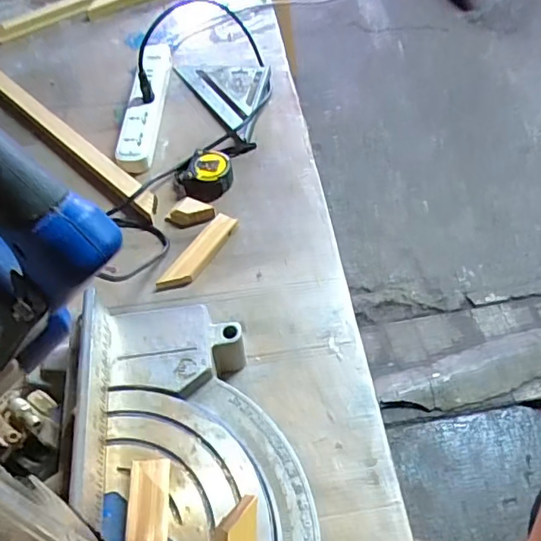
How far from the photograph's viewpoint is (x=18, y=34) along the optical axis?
106.6 cm

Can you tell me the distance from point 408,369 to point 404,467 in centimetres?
25.9

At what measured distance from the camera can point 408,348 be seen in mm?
1503

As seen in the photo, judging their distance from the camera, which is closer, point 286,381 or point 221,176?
point 286,381

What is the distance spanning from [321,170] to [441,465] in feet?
3.42

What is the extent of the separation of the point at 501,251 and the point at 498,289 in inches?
6.36

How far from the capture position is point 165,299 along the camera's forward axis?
70.8cm

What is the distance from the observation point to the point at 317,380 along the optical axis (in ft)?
2.10

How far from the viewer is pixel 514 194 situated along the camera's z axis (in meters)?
1.88

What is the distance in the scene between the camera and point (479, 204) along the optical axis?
1864 mm

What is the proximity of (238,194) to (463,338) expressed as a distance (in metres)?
0.97

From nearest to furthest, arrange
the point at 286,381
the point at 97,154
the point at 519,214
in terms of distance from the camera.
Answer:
1. the point at 286,381
2. the point at 97,154
3. the point at 519,214

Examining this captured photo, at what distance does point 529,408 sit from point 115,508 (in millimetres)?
1228

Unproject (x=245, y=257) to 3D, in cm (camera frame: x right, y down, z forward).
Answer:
(-3.3, -1.7, 73.3)

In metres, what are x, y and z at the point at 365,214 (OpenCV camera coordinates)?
(0.321, -0.188, 1.823)

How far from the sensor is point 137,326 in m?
0.59

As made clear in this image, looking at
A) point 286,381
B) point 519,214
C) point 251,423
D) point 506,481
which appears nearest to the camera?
point 251,423

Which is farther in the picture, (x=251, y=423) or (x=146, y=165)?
(x=146, y=165)

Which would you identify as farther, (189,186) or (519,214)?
(519,214)

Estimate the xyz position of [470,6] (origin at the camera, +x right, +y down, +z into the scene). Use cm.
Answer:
(93.8, -123.6, 252.8)

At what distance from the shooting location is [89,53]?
104.5 cm

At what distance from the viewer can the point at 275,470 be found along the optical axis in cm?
52.8

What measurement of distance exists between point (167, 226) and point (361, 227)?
1.11 m
